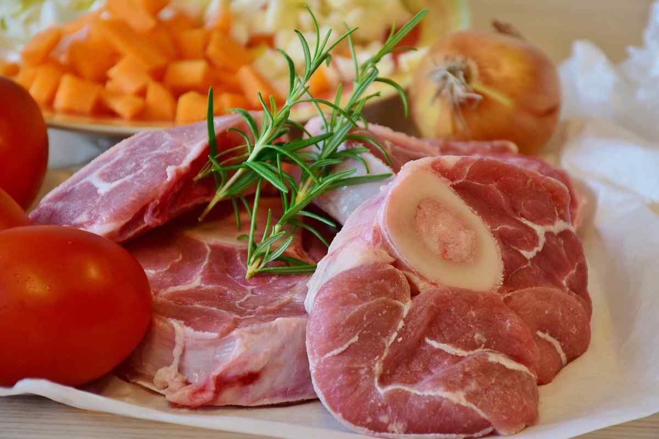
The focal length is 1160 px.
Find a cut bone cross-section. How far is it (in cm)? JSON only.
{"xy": [438, 231], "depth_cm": 44.5}
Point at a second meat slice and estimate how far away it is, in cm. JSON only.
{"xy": [221, 320], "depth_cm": 44.9}
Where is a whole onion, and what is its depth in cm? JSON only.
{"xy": [487, 90], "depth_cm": 62.7}
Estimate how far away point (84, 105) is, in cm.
66.3
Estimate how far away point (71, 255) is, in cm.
43.0
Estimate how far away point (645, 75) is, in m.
0.738
